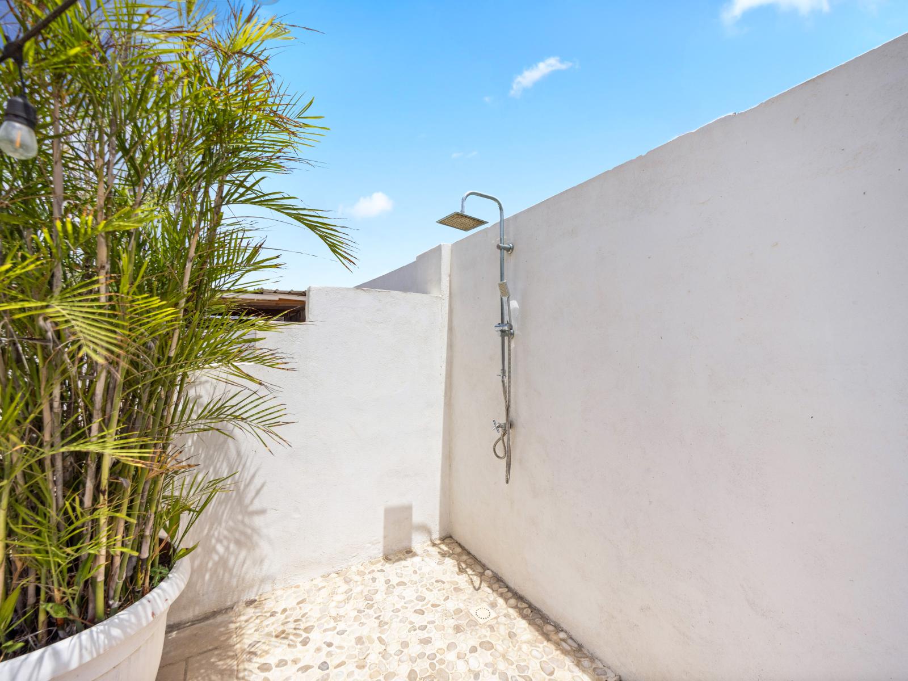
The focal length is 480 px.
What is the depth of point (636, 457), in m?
1.909
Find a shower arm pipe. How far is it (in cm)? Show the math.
Location: (506, 302)
Endpoints: (488, 195), (508, 424)
Apparent span = sqrt((508 - 488)^2 + (424 - 195)^2) = 230 px
Actual span ≈ 117.1 cm
Distance from the camera = focal length * actual span / apparent span = 480 * 117.1 / 230 = 244.4 cm
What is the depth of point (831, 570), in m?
1.432
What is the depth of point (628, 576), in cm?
194.8
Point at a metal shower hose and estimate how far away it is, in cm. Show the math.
Location: (507, 423)
Endpoints: (505, 483), (508, 334)
Apparent span = sqrt((508 - 505)^2 + (483 - 334)^2) = 149 px
Actual span ≈ 77.6 cm
Distance from the camera = focal length * actual span / apparent span = 480 * 77.6 / 149 = 250.0 cm
